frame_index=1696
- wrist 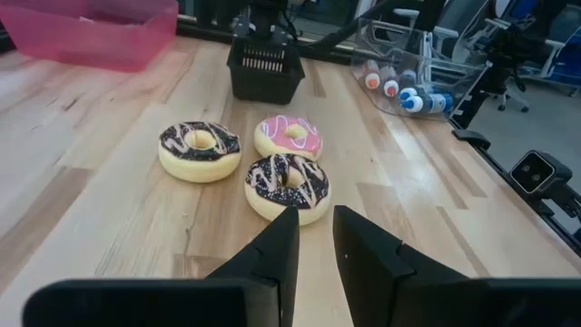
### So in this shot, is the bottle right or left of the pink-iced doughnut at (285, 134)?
right

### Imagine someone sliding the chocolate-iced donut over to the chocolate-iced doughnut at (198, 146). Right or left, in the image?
left

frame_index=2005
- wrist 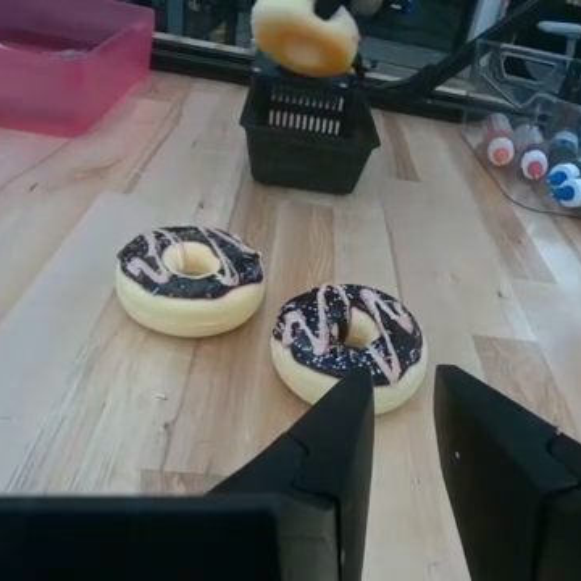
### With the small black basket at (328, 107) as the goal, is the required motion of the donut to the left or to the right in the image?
right

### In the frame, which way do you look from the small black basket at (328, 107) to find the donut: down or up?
down

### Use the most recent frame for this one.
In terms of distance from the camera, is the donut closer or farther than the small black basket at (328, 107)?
closer

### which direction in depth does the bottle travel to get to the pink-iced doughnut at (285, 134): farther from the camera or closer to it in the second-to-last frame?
closer

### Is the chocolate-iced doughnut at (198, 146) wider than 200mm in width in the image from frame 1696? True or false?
false

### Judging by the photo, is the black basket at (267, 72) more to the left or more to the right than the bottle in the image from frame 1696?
left

